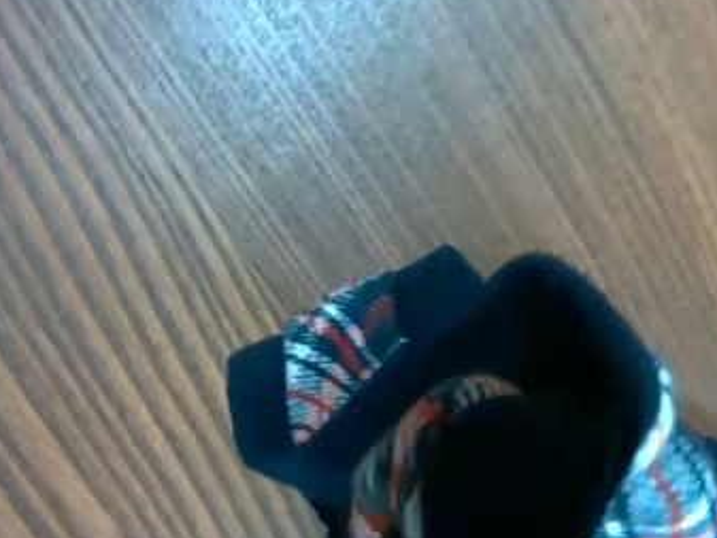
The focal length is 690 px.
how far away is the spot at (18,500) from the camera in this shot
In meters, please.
0.212 m
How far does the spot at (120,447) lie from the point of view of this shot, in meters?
0.211 m
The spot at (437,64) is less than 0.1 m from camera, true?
no
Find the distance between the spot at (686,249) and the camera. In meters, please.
0.204 m
